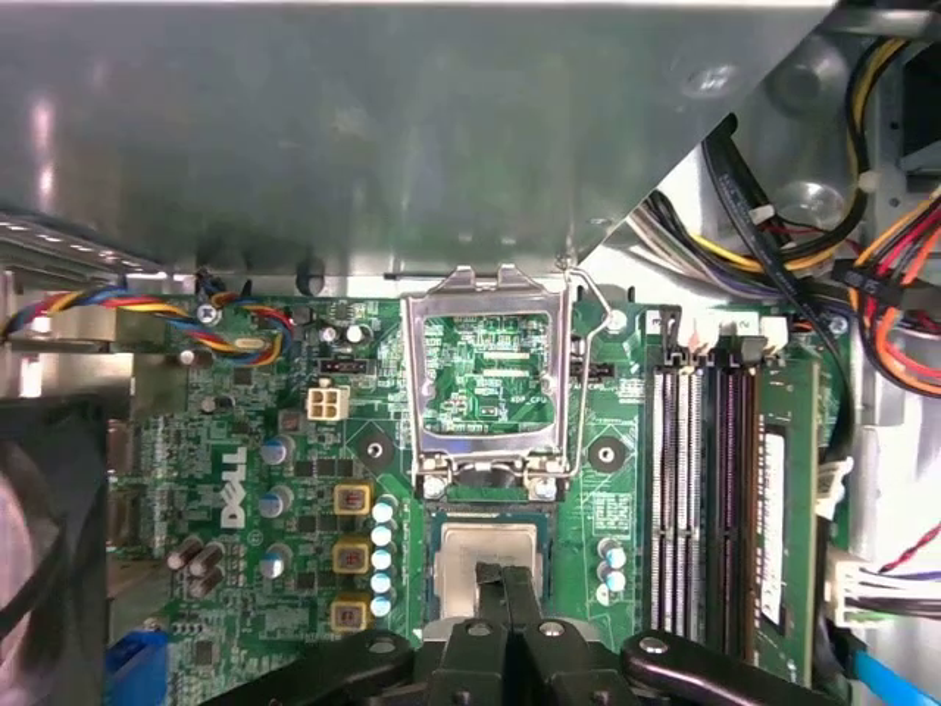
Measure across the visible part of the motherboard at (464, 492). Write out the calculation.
Real size ≈ 20.7 cm
Edge pixels: (127, 505), (813, 480)
Size in pixels = √((813 − 127)² + (505 − 480)²) = 686 px
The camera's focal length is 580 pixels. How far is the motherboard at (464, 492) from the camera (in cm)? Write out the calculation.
Depth = focal length × real size / size in pixels = 580 × 20.7 / 686 = 17.5 cm
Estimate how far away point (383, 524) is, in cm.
18.7
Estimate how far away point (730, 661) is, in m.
0.100
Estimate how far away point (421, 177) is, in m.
0.097
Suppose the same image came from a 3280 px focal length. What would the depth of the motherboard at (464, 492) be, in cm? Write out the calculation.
Depth = focal length × real size / size in pixels = 3280 × 20.7 / 686 = 99.0 cm
